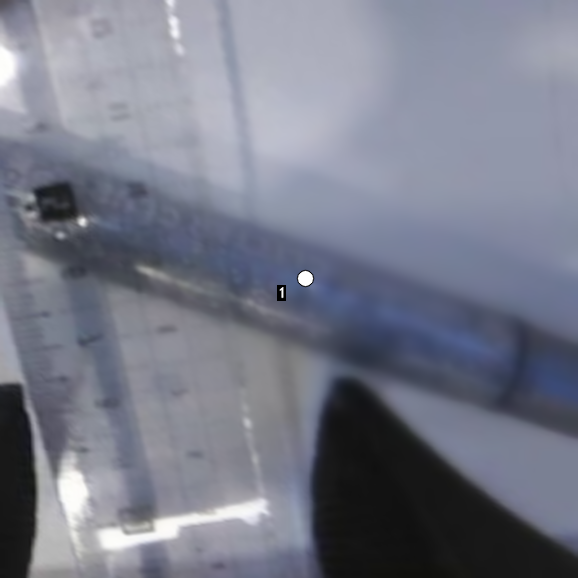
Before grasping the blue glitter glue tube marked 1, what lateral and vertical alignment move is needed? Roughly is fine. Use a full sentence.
Lining up the fingers on the blue glitter glue tube marked 1 means moving them 1 inch to the right and 1 inch up.
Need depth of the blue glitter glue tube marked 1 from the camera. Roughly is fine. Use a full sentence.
The distance from the camera to the blue glitter glue tube marked 1 is 4 inches.
